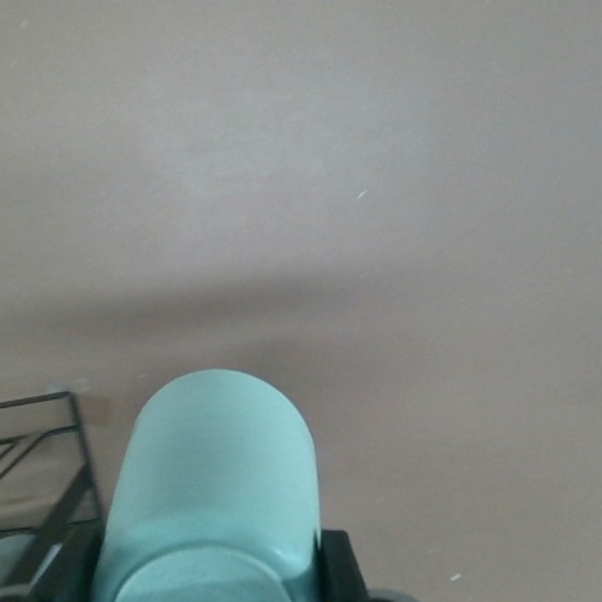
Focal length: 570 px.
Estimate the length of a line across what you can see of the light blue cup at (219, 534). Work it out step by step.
Physical span ≈ 5.3 cm
Endpoints: (107, 534), (318, 534)
Span in the image = 318 - 107 = 211 px
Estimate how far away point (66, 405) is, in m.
0.433
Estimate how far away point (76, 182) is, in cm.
39.7
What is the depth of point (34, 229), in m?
0.404
